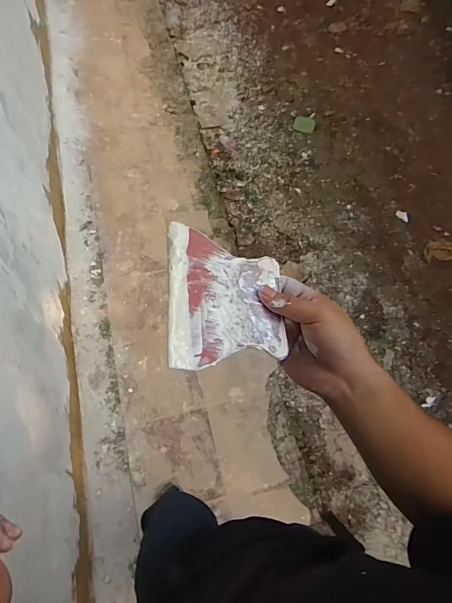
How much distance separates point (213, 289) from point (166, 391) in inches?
45.76

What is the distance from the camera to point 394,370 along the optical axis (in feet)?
5.352

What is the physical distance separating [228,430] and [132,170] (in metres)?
1.310

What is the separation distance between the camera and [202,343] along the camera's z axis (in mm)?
276

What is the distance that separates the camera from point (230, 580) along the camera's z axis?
14.26 inches

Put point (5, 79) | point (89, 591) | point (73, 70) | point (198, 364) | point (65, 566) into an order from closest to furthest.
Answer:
point (198, 364)
point (65, 566)
point (89, 591)
point (5, 79)
point (73, 70)

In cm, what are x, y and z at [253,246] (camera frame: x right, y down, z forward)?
(13.5, -27.3, 184.4)

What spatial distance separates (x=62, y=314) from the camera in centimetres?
135.2

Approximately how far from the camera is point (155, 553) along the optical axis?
0.603 metres

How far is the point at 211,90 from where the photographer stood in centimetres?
231.5

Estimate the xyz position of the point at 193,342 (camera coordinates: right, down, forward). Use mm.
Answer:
(-23, 30, 273)

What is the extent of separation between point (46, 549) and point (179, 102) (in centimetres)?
213.2

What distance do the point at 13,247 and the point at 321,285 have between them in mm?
1290

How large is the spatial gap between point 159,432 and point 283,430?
0.455 meters

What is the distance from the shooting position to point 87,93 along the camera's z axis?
2054 mm

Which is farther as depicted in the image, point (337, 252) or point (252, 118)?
point (252, 118)

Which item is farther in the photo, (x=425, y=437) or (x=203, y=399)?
(x=203, y=399)

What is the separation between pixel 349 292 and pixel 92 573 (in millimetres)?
1460

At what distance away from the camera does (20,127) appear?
4.183 ft

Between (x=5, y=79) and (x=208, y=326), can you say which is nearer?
(x=208, y=326)

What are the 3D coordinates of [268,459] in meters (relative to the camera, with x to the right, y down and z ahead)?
(0.150, 0.562, 1.329)

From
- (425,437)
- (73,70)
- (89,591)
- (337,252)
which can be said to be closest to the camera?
(425,437)

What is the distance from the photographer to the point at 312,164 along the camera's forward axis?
2124 millimetres
